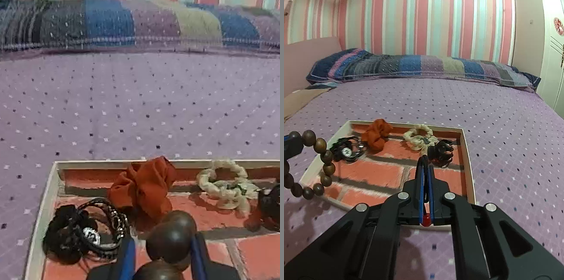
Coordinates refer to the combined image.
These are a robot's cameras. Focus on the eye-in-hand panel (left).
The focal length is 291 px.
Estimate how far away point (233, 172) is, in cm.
39.1
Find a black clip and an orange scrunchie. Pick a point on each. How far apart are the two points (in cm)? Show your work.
Black clip: pixel (278, 206), depth ≈ 32.7 cm
Orange scrunchie: pixel (147, 187), depth ≈ 31.4 cm
Difference in the image plane ≈ 15.9 cm
Depth difference = 32.7 - 31.4 = 1.3 cm
Distance = sqrt(difference in the image plane^2 + depth difference^2) = sqrt(15.9^2 + 1.3^2) = 16.0 cm
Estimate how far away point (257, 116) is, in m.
0.599
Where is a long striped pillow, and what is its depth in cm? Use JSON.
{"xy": [113, 27], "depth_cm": 90.6}
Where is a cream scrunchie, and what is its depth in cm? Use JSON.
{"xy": [227, 184], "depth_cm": 38.1}
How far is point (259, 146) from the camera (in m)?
0.498
